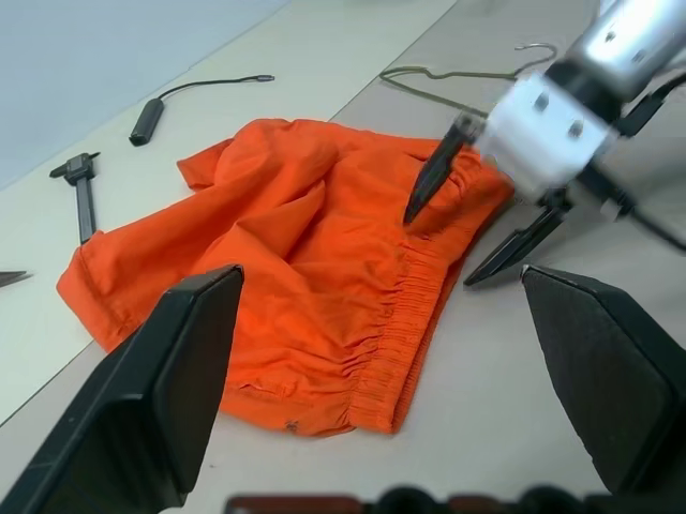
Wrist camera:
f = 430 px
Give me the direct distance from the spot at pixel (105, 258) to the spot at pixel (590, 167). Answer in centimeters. 32.0 cm
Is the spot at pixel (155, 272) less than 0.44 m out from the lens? Yes
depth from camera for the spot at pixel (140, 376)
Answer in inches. 2.4 in
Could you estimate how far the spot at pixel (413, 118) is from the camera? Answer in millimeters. 464 mm
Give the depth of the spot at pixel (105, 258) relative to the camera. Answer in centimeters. 30.9 cm
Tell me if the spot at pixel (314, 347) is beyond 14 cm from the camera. Yes
